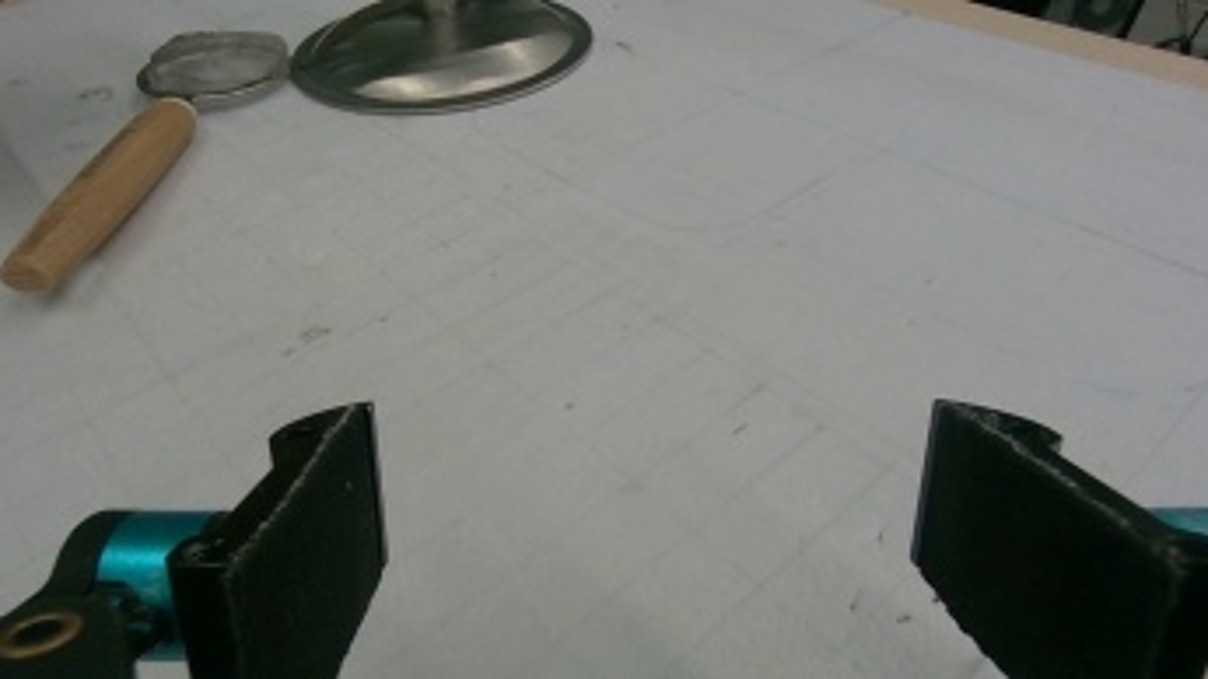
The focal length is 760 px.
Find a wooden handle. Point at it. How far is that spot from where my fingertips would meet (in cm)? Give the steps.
Where the fingertips would meet: pixel (629, 463), depth ≈ 11.2 cm
Wooden handle: pixel (103, 194), depth ≈ 26.5 cm
Forward = object depth − fingertip depth = 26.5 − 11.2 = 15.3 cm
Right of the fingertips ≈ -17.2 cm
Down from the fingertips ≈ -8.5 cm
Total distance = √(forward² + right² + down²) = √(15.3² + (-17.2)² + (-8.5)²) = 24.5 cm
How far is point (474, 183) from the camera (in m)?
0.286
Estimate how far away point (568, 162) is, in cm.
29.3
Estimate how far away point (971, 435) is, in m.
0.091
